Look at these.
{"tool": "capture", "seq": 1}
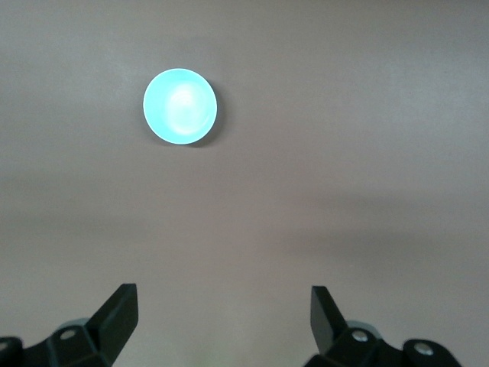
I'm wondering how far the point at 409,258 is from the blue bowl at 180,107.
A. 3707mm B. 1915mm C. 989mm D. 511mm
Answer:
D.
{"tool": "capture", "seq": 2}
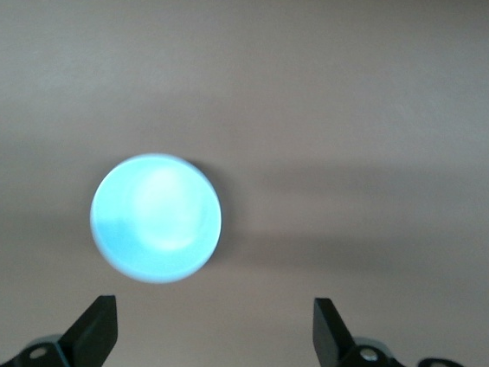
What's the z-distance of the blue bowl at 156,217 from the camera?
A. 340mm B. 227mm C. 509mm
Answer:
A.
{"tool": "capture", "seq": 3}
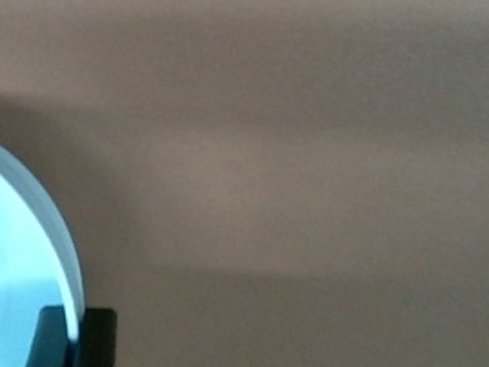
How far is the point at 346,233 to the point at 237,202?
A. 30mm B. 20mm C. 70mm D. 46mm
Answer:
A.
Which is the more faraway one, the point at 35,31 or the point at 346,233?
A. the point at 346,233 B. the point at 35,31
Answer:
A.
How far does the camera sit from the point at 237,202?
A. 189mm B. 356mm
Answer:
A.
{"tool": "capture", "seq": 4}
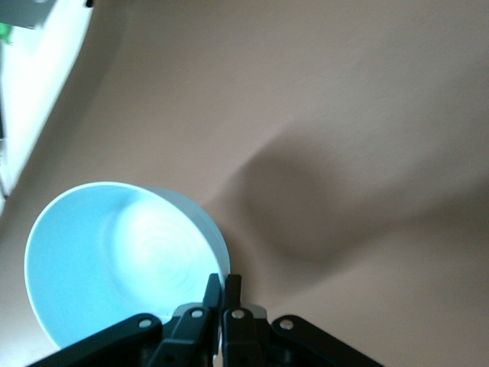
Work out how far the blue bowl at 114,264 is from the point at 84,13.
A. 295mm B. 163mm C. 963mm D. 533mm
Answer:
A.
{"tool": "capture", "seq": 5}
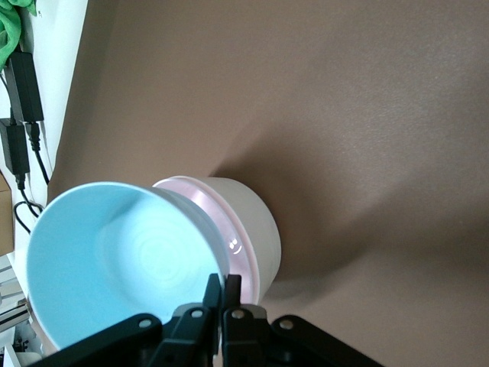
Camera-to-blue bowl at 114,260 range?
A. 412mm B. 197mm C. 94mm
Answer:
B.
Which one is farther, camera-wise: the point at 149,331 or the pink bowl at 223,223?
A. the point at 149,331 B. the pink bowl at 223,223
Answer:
B.
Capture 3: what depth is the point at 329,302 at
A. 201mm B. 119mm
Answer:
A.
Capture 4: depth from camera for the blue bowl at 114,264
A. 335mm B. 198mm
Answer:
B.
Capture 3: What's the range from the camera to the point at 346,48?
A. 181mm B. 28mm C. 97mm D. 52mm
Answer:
A.
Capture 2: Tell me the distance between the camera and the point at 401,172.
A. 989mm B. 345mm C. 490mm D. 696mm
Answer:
B.
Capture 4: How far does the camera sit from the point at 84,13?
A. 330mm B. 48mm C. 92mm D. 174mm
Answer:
A.
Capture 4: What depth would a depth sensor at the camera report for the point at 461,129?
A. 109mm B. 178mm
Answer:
B.
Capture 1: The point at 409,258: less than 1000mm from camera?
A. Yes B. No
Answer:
A.
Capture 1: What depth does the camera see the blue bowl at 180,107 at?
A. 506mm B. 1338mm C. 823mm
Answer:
A.
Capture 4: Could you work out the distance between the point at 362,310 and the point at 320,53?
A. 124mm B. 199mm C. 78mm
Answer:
B.
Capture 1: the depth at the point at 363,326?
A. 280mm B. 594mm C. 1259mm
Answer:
B.
